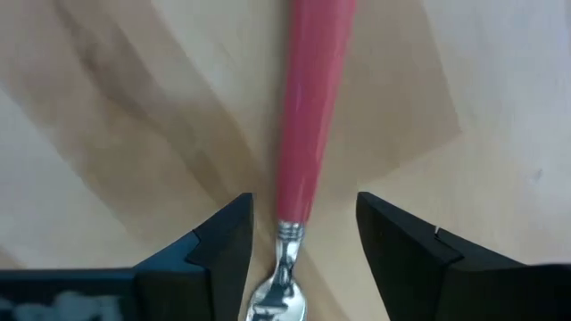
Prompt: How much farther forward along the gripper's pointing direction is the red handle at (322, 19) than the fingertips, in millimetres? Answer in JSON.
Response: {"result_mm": 5}

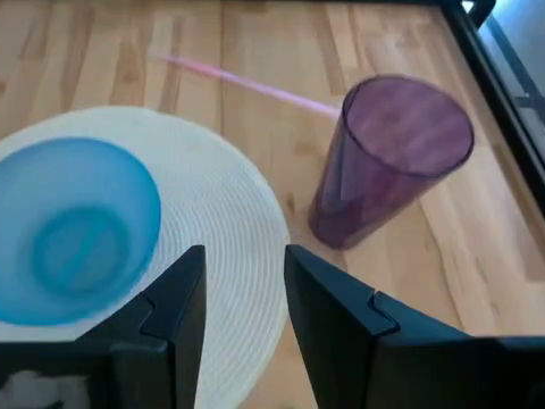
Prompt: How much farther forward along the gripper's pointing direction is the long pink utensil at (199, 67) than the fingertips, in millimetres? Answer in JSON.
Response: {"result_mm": 432}

